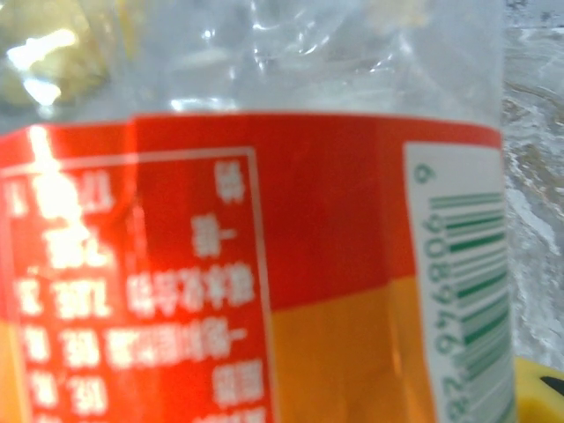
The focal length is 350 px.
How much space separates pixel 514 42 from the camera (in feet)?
1.30

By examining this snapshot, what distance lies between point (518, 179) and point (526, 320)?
0.421 ft

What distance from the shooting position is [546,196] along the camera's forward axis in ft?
0.93

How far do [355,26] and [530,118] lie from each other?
0.22 m

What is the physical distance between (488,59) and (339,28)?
272mm

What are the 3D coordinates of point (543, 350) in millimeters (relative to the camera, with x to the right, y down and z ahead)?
(176, 94, 231)

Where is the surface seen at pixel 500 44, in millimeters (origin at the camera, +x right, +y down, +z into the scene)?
(260, -200, 406)

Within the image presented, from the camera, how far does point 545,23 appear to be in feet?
1.28

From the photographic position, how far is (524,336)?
0.24 meters

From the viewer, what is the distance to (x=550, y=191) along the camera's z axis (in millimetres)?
286

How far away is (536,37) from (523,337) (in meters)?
0.34

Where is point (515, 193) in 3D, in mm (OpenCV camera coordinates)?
(204, -16, 300)

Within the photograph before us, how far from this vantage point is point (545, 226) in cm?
27.3

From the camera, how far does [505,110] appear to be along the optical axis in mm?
352

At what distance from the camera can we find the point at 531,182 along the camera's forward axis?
297 mm

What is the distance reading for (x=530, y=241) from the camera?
10.71 inches
